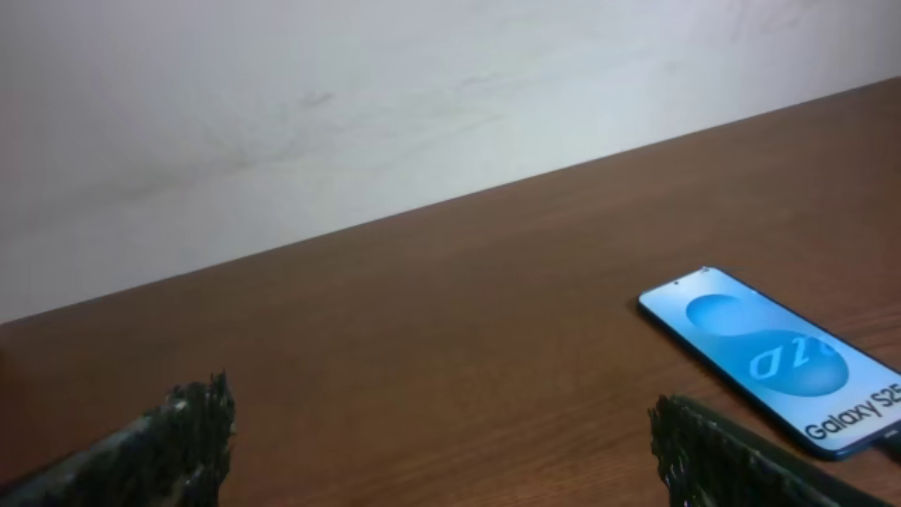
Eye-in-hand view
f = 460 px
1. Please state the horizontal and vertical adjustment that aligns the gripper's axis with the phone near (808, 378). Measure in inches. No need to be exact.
right by 8, then down by 4
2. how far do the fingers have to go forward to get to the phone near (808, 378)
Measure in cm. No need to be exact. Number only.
14
